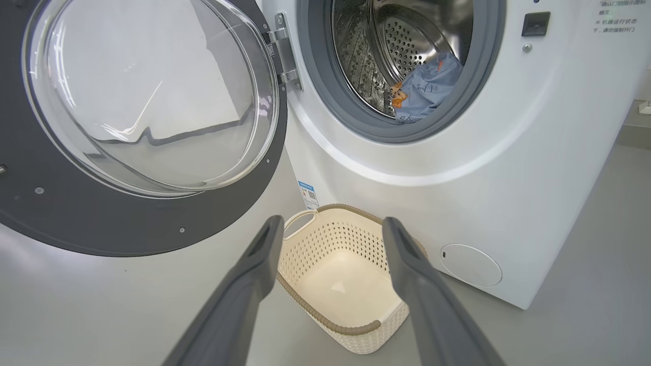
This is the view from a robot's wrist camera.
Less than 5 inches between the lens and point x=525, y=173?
No
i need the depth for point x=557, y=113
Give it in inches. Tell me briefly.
Roughly 9.8 inches.
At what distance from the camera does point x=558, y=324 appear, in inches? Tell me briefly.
I'd say 15.7 inches.
